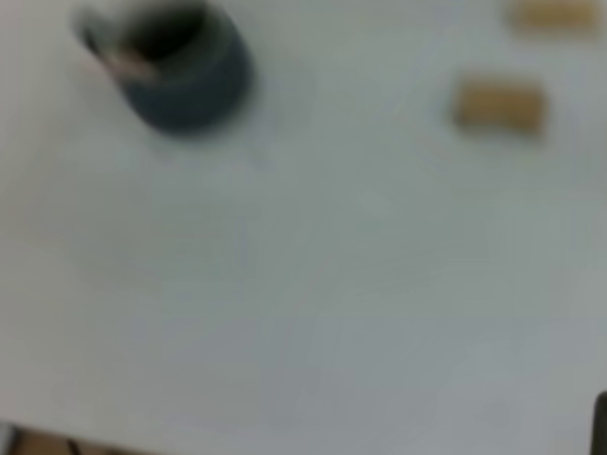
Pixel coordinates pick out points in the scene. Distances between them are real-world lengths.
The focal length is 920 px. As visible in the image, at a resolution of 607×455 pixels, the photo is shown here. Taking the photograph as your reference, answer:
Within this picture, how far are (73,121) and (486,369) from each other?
359 mm

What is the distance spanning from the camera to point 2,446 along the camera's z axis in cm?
141.9

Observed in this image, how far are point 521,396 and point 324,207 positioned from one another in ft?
0.61

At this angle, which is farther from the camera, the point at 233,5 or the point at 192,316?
the point at 233,5

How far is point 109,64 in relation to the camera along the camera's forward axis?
0.63m

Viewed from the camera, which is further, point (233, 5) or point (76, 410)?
point (233, 5)

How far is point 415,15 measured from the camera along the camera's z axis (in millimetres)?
692

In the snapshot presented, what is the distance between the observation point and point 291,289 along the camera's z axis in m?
0.62

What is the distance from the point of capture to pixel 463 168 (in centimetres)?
63.5

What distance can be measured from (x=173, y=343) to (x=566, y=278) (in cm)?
26.2

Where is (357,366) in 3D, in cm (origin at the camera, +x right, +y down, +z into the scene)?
(3.5, 8.9, 59.2)

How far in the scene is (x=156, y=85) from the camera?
1.973 feet

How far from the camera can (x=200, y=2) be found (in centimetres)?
64.1

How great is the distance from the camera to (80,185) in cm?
68.4

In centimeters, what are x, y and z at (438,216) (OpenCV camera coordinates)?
(9.2, -0.7, 62.4)

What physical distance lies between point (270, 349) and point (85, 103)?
24.9cm

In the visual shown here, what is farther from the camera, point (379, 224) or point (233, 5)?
point (233, 5)

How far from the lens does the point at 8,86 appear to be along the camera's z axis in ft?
2.39

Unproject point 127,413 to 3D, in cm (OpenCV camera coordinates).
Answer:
(-11.3, 12.0, 60.8)

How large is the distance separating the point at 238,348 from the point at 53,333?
13.0cm

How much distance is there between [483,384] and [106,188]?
0.30 metres
